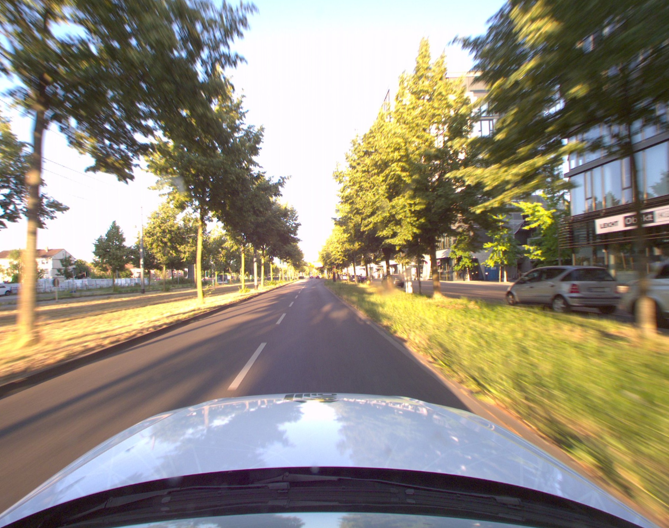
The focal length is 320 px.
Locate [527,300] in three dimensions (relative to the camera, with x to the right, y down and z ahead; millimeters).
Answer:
(7278, 1390, 12984)

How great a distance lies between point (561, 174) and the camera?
258 inches

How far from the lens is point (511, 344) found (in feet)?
19.5

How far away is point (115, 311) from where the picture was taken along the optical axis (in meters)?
13.4

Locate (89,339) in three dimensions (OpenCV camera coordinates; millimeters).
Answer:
(-5144, 1569, 6260)

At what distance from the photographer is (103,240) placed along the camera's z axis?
4334 cm

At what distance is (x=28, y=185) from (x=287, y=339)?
609 cm

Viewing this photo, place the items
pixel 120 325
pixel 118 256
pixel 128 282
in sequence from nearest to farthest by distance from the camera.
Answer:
pixel 120 325 → pixel 118 256 → pixel 128 282

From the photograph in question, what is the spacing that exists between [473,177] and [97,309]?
16121 millimetres

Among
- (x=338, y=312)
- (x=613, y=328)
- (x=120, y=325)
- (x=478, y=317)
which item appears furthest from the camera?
(x=338, y=312)

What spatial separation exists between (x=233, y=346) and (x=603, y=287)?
11.3 m

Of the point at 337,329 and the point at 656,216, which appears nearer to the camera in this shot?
the point at 337,329

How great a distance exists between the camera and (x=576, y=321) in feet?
28.7

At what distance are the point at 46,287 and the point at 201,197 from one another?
50342 millimetres

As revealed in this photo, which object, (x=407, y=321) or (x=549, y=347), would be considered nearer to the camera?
(x=549, y=347)

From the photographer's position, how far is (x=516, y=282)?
13.6 m

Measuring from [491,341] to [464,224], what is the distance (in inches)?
369

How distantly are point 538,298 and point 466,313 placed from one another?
10.8 feet

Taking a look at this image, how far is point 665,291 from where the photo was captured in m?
8.00

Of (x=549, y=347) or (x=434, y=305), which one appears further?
(x=434, y=305)

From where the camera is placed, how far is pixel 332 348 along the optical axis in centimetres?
662

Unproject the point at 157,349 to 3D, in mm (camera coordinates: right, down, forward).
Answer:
(-3739, 1773, 6408)

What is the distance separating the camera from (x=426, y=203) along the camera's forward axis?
1432cm
